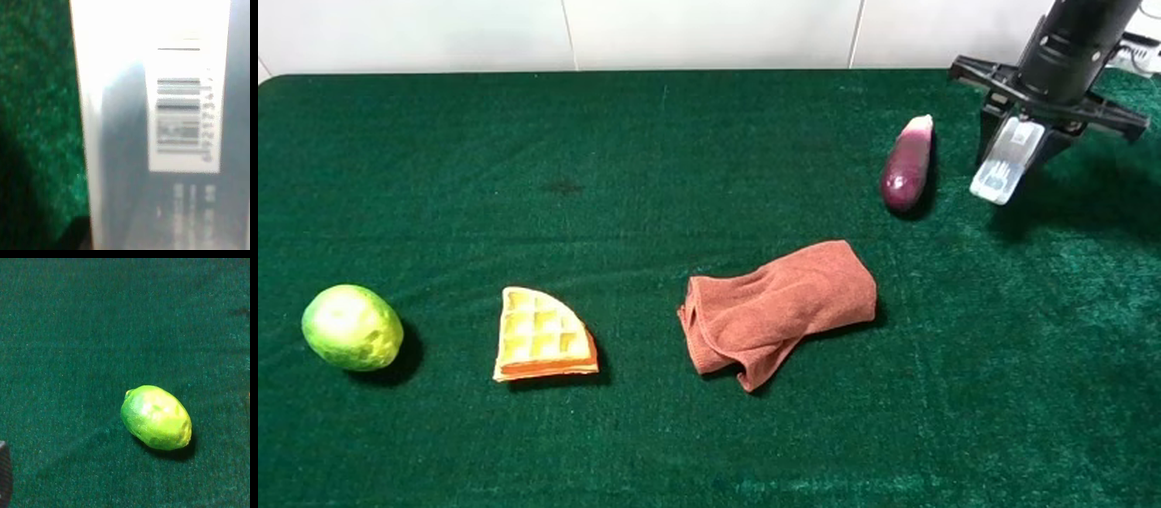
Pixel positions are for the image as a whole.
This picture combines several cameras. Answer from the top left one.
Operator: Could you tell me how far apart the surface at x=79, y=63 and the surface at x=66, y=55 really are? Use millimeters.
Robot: 5 mm.
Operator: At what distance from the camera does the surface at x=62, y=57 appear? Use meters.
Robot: 0.154 m.
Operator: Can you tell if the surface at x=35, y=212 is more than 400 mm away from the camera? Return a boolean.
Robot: False
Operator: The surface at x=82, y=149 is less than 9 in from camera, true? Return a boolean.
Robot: True
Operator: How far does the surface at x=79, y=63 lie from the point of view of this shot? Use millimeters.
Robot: 151 mm.
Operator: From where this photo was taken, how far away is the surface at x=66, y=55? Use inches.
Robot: 6.0 in.
